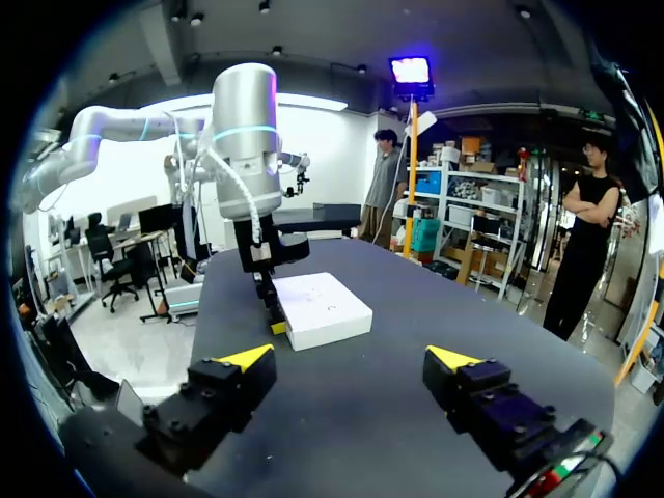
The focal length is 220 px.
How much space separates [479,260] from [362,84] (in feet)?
10.28

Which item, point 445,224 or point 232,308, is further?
point 445,224

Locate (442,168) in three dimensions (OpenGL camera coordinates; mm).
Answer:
(1331, 1354, -2608)

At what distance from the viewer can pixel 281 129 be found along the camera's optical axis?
2.79 metres

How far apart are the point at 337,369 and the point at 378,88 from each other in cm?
383.5

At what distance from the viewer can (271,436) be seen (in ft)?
0.58

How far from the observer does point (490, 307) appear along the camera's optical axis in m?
0.48

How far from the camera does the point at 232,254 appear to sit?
0.79 metres

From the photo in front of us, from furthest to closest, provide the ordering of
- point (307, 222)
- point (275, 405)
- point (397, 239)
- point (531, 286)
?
point (397, 239) → point (531, 286) → point (307, 222) → point (275, 405)

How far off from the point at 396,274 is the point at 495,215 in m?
2.40

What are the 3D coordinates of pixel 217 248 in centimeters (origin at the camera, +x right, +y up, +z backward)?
(-189.0, 25.3, -276.7)

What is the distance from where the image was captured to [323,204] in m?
1.64

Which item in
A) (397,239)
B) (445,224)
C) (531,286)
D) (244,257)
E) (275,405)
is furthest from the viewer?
(397,239)

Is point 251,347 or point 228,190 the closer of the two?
point 228,190

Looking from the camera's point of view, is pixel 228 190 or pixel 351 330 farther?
pixel 351 330

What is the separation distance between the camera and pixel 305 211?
2.28 m

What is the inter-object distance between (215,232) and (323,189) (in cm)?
187.5

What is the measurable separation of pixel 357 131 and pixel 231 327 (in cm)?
397.2

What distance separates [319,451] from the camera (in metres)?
0.17

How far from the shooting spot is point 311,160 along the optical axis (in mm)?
3204

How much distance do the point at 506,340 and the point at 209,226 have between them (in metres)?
3.38

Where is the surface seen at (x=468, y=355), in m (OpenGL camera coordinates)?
(0.215, -0.159, -0.319)

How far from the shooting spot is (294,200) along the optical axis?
10.788 ft
